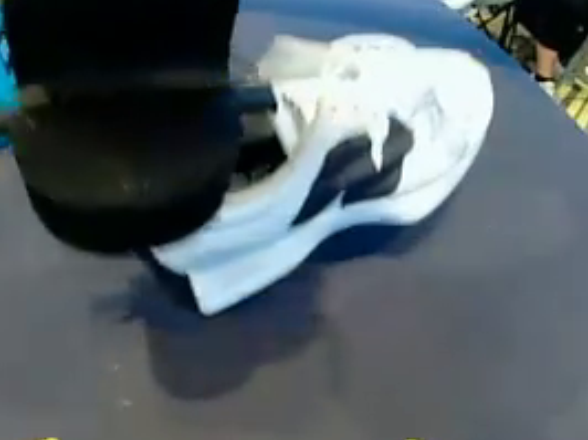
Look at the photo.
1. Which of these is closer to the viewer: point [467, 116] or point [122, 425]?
point [122, 425]
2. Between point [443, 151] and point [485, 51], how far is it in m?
0.379 m
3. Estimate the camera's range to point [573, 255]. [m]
0.366 m
